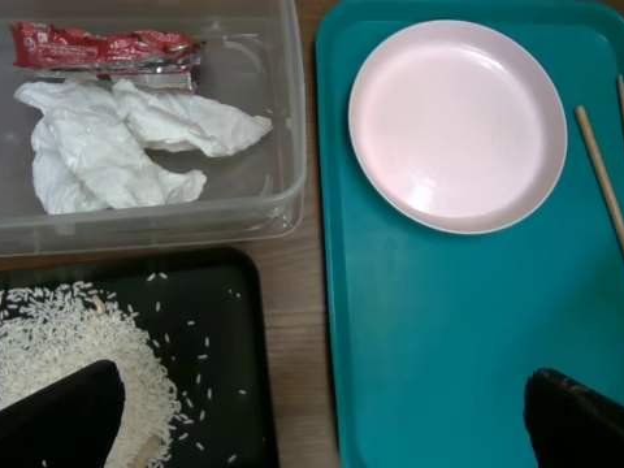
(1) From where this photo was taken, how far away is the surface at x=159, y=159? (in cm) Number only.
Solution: 32
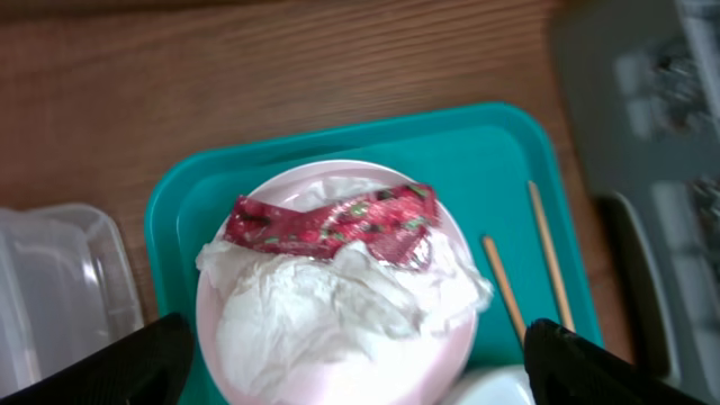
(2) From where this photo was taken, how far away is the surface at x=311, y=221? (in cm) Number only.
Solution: 22
